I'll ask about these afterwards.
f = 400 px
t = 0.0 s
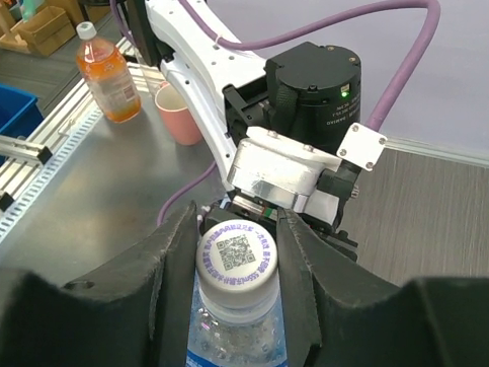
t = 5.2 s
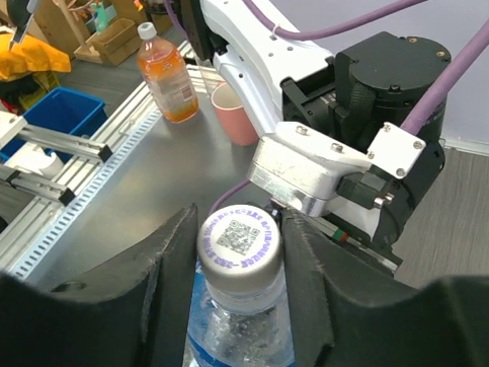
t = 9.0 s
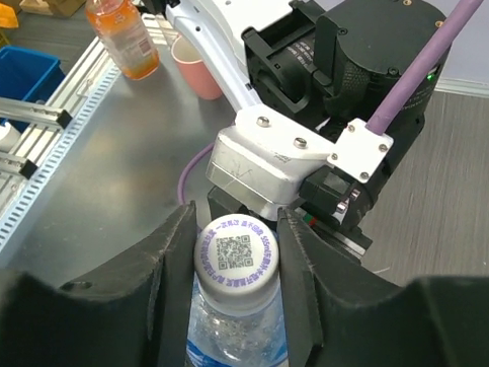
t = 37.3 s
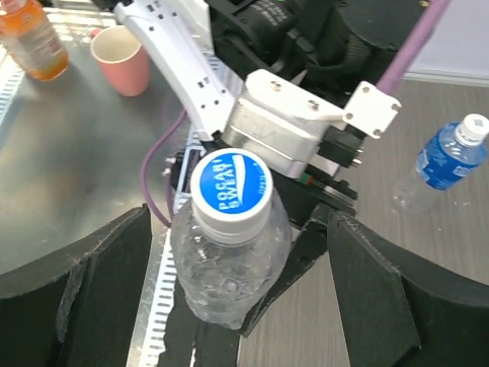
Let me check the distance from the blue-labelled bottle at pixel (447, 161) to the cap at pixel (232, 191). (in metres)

0.418 metres

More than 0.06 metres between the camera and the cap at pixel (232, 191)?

yep

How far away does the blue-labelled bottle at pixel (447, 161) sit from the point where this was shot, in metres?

0.474 metres

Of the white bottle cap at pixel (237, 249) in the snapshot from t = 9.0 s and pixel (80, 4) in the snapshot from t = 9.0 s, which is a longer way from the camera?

pixel (80, 4) in the snapshot from t = 9.0 s

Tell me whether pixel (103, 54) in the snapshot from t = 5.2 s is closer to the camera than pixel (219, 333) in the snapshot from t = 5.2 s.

nope

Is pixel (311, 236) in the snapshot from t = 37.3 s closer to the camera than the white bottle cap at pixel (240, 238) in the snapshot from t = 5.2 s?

nope

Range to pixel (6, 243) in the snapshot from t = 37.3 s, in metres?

0.605 metres

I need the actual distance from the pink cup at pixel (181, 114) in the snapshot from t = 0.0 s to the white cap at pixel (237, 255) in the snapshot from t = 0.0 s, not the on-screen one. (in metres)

0.585 metres

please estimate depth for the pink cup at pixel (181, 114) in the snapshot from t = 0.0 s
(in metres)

0.691 metres

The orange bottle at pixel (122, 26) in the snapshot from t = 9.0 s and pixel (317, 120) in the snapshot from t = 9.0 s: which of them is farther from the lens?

the orange bottle at pixel (122, 26) in the snapshot from t = 9.0 s

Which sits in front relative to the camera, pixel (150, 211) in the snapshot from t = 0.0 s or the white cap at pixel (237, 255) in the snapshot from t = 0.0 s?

the white cap at pixel (237, 255) in the snapshot from t = 0.0 s

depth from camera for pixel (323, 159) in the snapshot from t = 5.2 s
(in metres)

0.174 metres

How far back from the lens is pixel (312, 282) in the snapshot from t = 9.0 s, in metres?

0.082 metres

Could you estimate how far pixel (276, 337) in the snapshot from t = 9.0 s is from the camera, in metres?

0.160 metres

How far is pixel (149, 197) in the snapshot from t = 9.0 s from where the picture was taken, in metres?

0.639 metres

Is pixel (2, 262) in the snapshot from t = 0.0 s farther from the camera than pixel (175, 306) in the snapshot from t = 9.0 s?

yep

